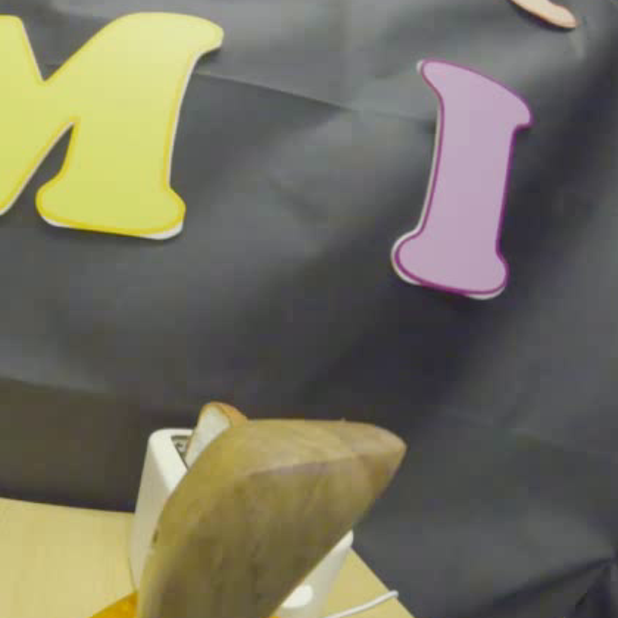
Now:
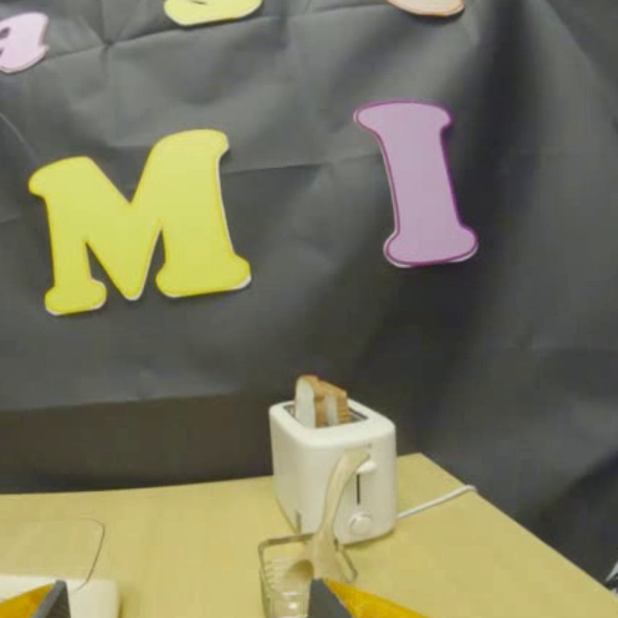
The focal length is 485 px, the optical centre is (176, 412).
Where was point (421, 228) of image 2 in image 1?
[449, 237]
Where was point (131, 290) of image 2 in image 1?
out of view
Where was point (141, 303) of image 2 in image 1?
[5, 224]
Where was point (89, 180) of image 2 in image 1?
[4, 42]
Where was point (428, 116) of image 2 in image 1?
[507, 106]
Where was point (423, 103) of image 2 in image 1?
[505, 89]
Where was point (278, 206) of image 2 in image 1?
[262, 141]
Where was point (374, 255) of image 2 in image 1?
[375, 251]
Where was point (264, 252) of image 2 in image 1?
[215, 196]
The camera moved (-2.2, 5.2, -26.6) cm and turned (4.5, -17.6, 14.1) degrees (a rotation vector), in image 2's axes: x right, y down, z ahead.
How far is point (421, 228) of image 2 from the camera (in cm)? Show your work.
In image 1: (449, 237)
Lens distortion: too large to triangulate
Depth ≈ 59.9 cm
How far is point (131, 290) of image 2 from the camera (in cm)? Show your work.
In image 1: out of view, so can't triangulate
Depth ≈ 75.4 cm
